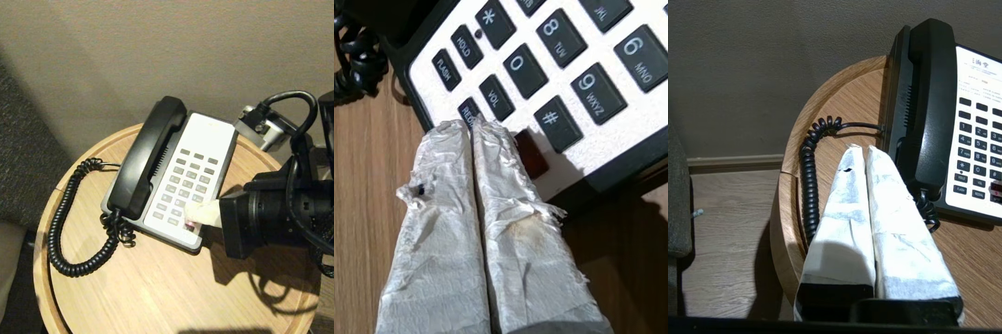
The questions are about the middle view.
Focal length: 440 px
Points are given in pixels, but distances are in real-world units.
From pixel x=590, y=61 to pixel x=540, y=135 it is three centimetres.
Of pixel x=380, y=238 and pixel x=590, y=61, the one in front from the camera's view is pixel x=590, y=61.
The z-distance from the camera to pixel x=540, y=135 is fourteen centimetres.
The distance from the camera to pixel x=539, y=184 comes out to fifteen centimetres.
Pixel x=501, y=26 lies at a distance from pixel x=665, y=245 of about nine centimetres.
The camera sees pixel x=501, y=26 at a depth of fifteen centimetres.
